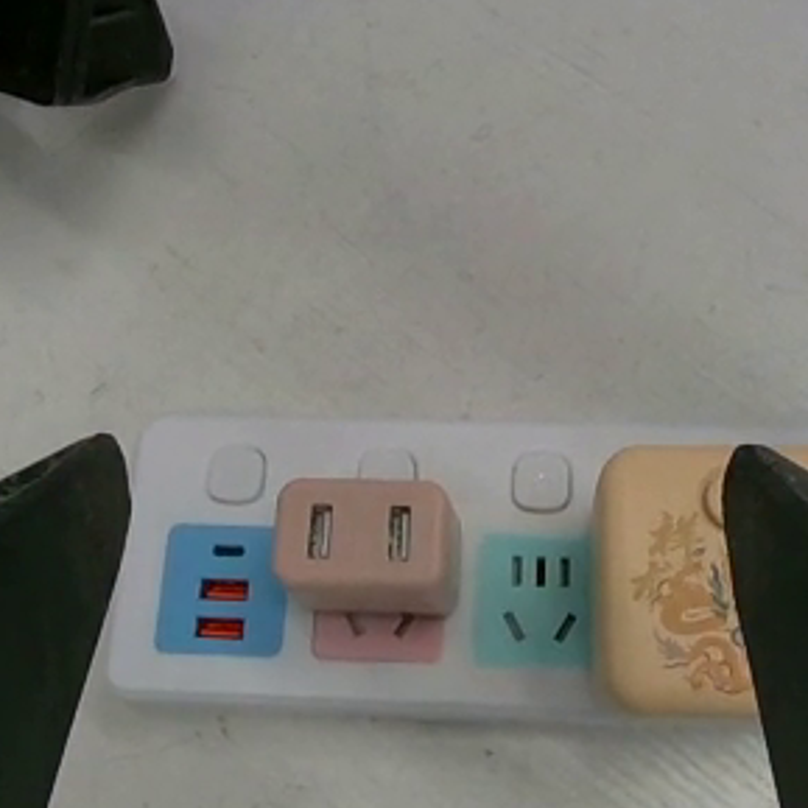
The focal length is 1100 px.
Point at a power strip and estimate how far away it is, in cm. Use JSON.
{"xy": [208, 473], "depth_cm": 30.2}
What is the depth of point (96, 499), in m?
0.141
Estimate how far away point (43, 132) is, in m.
0.386
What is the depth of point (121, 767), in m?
0.304
